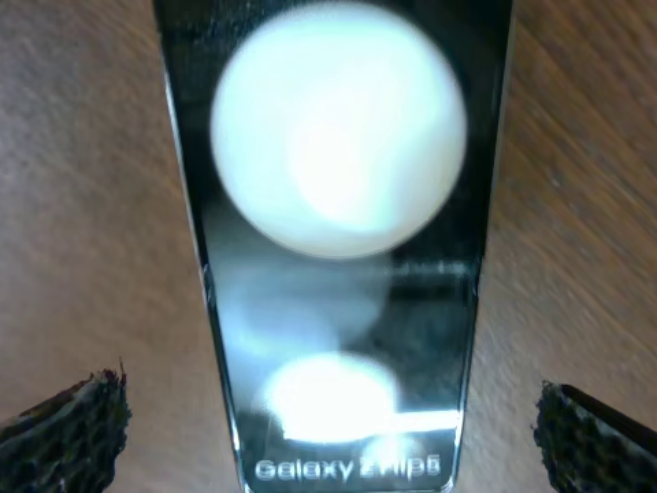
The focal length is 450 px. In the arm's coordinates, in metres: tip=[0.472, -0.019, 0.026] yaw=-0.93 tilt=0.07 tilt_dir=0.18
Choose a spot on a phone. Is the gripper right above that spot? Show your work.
Phone: at (334, 275)
Going straight down, the gripper lands at: (335, 331)
Offset right in the image ≈ 0.000 m
Offset up in the image ≈ 0.017 m
Image right, in the arm's axes = (cos(yaw), sin(yaw)) = (cos(-0.93), sin(-0.93)) = (0.598, -0.802)
Image up, in the arm's axes = (-sin(yaw), cos(yaw)) = (0.802, 0.598)
Move = offset right * image right + offset up * image up = 0.000 * (0.598, -0.802) + 0.017 * (0.802, 0.598) = (0.014, 0.010) m
New position = tip + move = (0.472, -0.019) + (0.014, 0.010) = (0.486, -0.009) m
Distance to move = sqrt(0.014^2 + 0.010^2) = 0.017 m
Lined up (within 0.02 m)? 0.017 < 0.02, so yes
